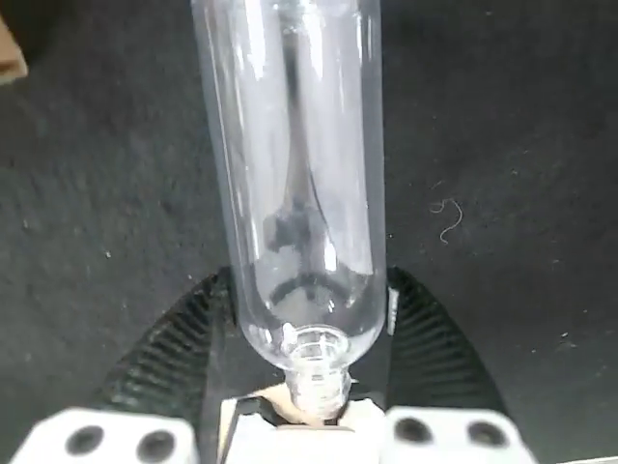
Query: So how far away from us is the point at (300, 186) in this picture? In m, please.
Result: Looks like 0.110 m.
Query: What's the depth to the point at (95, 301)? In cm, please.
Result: The camera is 18.6 cm from the point at (95, 301).
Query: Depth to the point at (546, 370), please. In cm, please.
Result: Its depth is about 18.9 cm.
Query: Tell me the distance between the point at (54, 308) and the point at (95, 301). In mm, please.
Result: It's about 20 mm.
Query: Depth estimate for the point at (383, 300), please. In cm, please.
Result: The camera is 12.3 cm from the point at (383, 300).
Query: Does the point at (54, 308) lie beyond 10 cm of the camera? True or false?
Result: True.
